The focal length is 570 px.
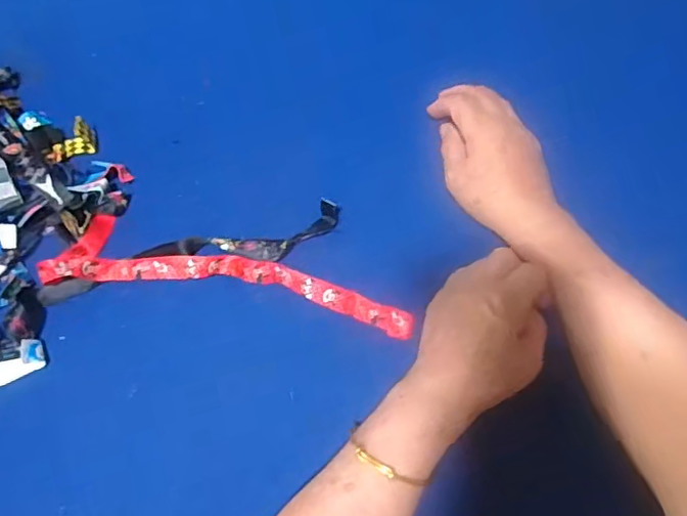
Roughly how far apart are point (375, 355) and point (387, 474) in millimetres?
111

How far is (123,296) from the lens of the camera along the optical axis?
486 mm

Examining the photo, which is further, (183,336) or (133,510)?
(183,336)

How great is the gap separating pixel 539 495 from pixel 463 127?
0.977 feet

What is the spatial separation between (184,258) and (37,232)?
134 millimetres

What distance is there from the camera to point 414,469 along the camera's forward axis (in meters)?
0.369

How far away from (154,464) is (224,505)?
61 mm

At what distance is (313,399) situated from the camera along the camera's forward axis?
1.473 ft

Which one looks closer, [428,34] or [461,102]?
[461,102]

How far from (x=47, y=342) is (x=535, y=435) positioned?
39.5 cm

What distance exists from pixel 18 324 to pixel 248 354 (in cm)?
18.3

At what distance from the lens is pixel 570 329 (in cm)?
43.0

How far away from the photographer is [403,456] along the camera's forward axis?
0.371m

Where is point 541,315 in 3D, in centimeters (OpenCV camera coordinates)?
(15.0, 4.4, 43.2)

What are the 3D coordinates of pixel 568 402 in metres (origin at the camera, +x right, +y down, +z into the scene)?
(0.168, 0.108, 0.426)

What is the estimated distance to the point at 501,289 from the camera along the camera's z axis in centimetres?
40.1

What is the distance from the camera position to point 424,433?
374 millimetres

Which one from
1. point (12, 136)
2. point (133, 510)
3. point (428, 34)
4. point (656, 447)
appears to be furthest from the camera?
point (428, 34)

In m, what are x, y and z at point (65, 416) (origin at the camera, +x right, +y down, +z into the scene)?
(-0.216, 0.123, 0.444)

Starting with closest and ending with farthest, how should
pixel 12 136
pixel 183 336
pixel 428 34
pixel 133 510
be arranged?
pixel 133 510 < pixel 183 336 < pixel 12 136 < pixel 428 34

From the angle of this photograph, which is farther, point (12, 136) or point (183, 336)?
point (12, 136)

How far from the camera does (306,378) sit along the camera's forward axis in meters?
0.453

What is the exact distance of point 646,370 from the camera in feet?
1.269
